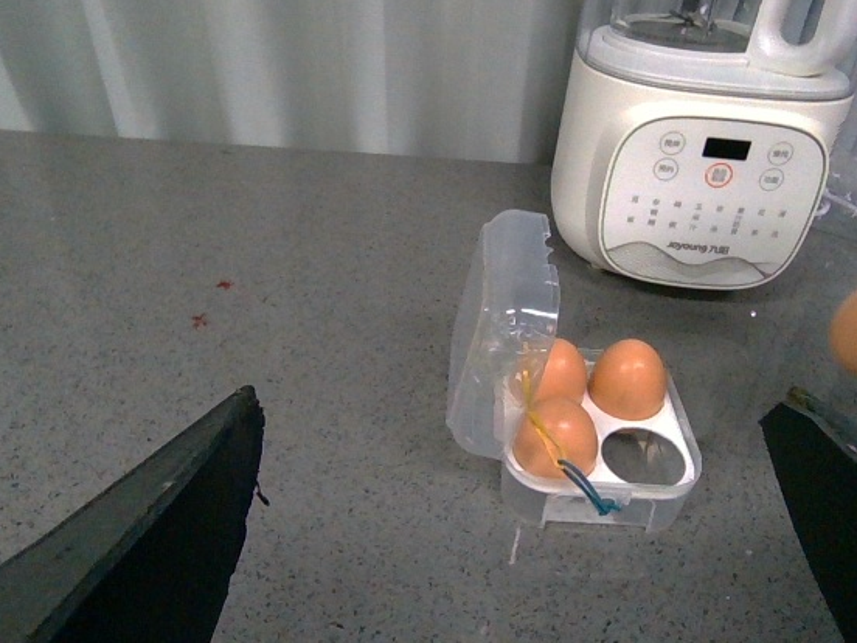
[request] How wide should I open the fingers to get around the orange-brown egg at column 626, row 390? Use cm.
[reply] around 3.8 cm
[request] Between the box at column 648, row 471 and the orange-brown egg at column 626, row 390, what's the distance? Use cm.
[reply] around 4.2 cm
